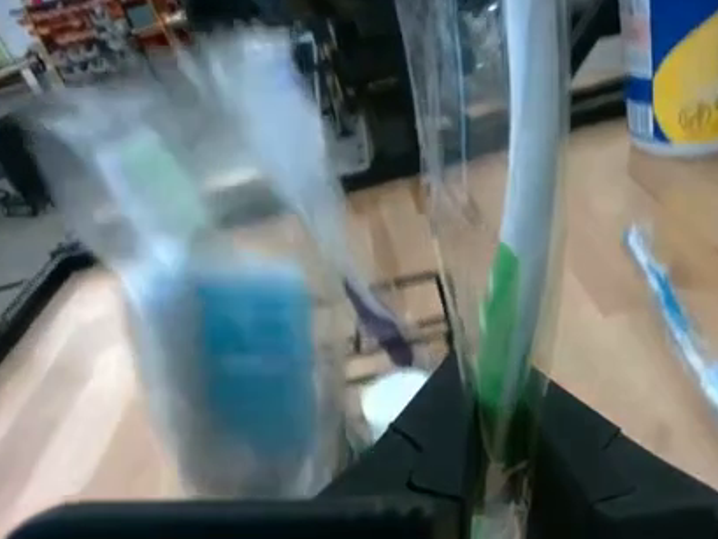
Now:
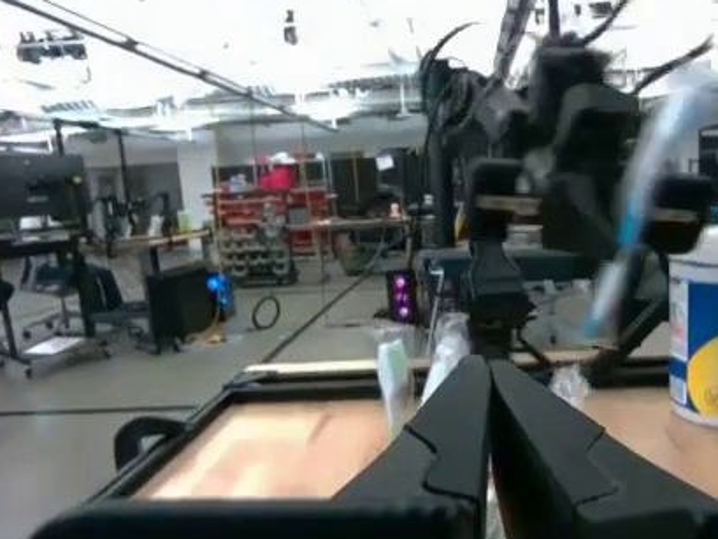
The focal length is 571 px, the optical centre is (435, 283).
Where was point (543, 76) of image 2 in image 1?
moved
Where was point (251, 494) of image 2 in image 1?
[107, 395]
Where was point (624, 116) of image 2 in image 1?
moved
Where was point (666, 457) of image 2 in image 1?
[634, 207]
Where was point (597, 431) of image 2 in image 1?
on the gripper
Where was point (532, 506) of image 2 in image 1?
on the gripper
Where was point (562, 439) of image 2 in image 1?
on the gripper
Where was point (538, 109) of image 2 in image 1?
out of view
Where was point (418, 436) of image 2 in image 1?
on the gripper
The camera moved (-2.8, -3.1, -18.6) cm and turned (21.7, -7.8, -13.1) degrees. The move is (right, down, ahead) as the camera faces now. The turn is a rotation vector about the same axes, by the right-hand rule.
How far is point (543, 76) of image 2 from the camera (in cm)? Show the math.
Match in image 1: it moved, so can't triangulate
Depth ≈ 45.9 cm
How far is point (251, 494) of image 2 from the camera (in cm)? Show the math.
Match in image 1: (107, 395)
Lens distortion: small
Without the rotation = (107, 395) rotated by (-21.7, 7.8, 13.1) degrees = (127, 550)
Shift in x = 127 - 251 = -124 px
Pixels from centre = 127 - 435 = -308 px
Depth = (focal length × move right - pixels from centre × move ahead) / shift = (571 × (-2.8) - (-308) × (-18.6)) / (-124) = (-1598.8 - 5728.8) / (-124) = -7327.6 / (-124) = 59.1 cm
